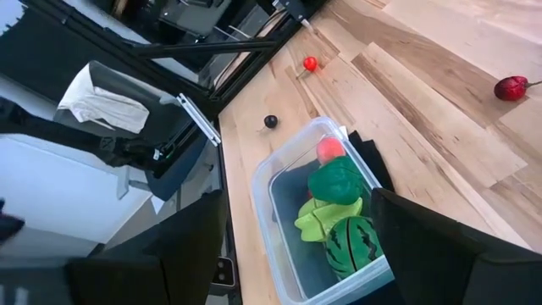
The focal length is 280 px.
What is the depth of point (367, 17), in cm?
45.4
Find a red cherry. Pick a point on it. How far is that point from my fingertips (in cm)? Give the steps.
Where the fingertips would meet: pixel (303, 200), depth ≈ 10.9 cm
Red cherry: pixel (511, 87), depth ≈ 24.7 cm
Forward = object depth - fingertip depth = 24.7 - 10.9 = 13.8 cm
Right of the fingertips ≈ 20.1 cm
Down from the fingertips ≈ -7.8 cm
Total distance = √(forward² + right² + down²) = √(13.8² + 20.1² + (-7.8)²) = 25.6 cm
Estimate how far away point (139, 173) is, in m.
1.70
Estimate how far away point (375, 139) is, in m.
0.34
